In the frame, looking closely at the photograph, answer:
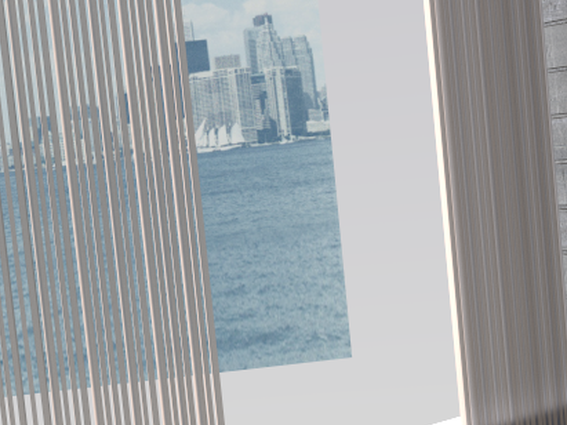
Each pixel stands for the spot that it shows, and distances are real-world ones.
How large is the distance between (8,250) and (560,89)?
2955 cm

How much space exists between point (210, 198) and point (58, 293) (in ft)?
15.7

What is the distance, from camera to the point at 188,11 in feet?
106

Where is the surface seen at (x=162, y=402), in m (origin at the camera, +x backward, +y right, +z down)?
(-3.27, -0.33, 0.51)

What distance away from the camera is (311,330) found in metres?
33.3

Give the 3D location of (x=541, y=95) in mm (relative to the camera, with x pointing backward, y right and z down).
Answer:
(-4211, 846, -385)

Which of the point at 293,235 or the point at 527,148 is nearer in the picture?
the point at 527,148

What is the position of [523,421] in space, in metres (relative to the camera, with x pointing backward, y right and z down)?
(-4.15, 0.78, 0.69)

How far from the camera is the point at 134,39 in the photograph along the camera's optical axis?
3.19 metres

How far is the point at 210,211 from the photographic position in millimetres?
32691

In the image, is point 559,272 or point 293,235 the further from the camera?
point 293,235

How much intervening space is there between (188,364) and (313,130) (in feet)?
98.1

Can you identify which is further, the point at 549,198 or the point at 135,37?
the point at 549,198

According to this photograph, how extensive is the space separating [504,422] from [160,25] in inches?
70.2

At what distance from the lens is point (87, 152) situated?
310 cm

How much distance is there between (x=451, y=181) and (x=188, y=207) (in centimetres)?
102

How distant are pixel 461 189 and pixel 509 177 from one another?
9.1 inches

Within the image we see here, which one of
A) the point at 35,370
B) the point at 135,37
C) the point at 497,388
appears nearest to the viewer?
the point at 135,37

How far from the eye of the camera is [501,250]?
13.3ft

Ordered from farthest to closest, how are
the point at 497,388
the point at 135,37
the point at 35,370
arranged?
the point at 35,370 > the point at 497,388 > the point at 135,37

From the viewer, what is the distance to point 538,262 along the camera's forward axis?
13.8ft

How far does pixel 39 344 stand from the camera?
300 cm

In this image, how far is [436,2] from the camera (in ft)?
12.8
